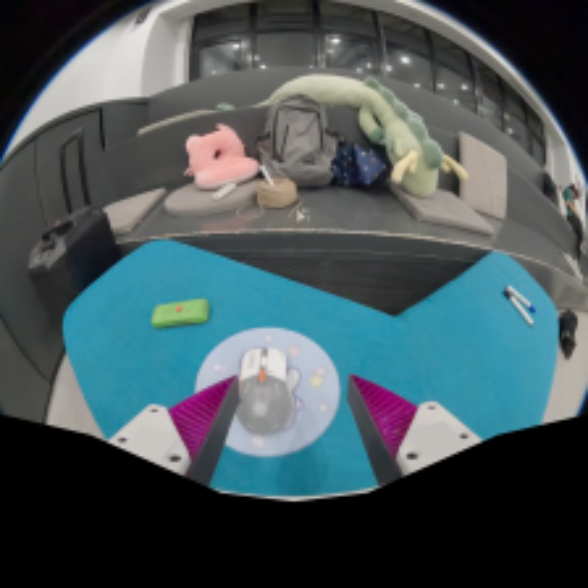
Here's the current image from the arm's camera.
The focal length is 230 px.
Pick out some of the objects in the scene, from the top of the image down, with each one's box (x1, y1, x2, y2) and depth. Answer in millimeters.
1. green dinosaur plush toy: [260, 74, 467, 197], 685 mm
2. grey backpack: [257, 94, 339, 186], 800 mm
3. pink plush neck pillow: [184, 123, 260, 189], 893 mm
4. dark blue fabric bag: [331, 144, 391, 186], 876 mm
5. brown woven basket: [255, 178, 299, 207], 743 mm
6. grey seat cushion: [388, 181, 496, 236], 779 mm
7. grey seat cushion: [165, 181, 257, 218], 774 mm
8. grey seat cushion: [105, 189, 165, 236], 730 mm
9. green case: [152, 299, 210, 328], 365 mm
10. grey computer mouse: [236, 346, 297, 436], 248 mm

